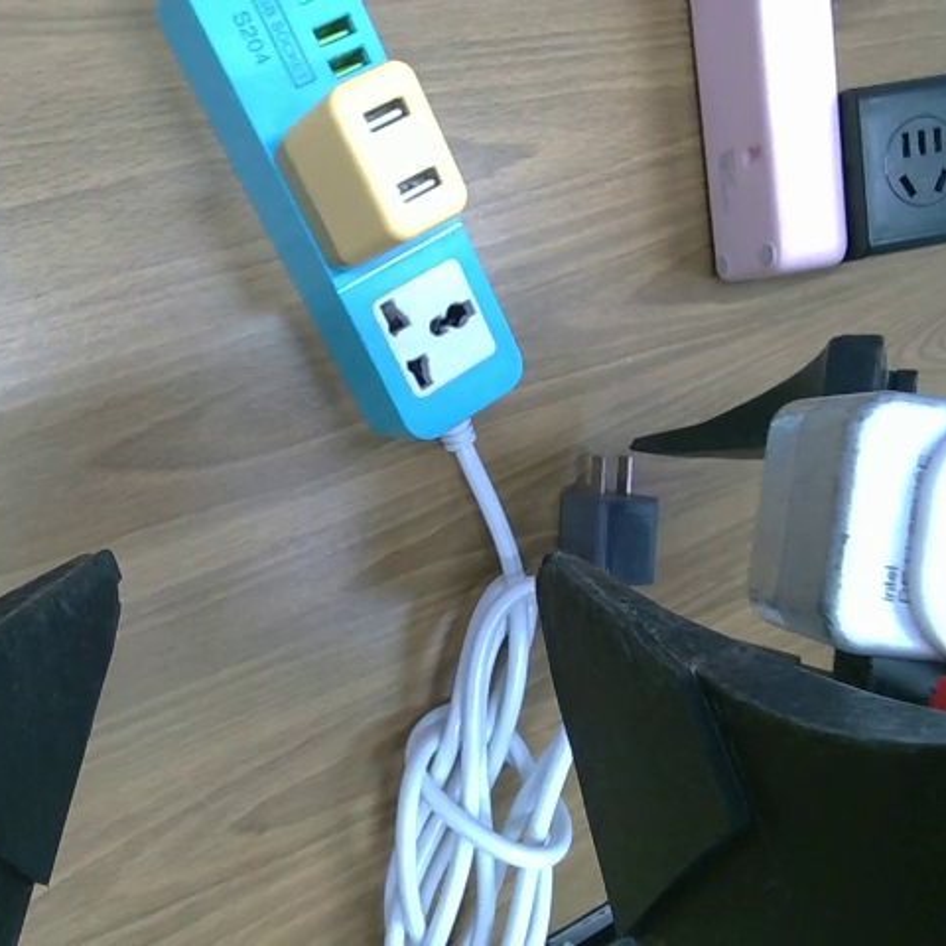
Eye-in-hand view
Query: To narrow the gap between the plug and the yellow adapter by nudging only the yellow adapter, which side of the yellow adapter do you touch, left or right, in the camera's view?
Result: Left.
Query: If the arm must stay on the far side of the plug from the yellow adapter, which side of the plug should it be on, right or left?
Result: Right.
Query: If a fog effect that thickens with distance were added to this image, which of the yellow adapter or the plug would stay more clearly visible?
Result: The yellow adapter.
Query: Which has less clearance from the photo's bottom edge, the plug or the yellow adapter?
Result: The plug.
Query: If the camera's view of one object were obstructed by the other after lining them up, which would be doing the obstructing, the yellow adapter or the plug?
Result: The yellow adapter.
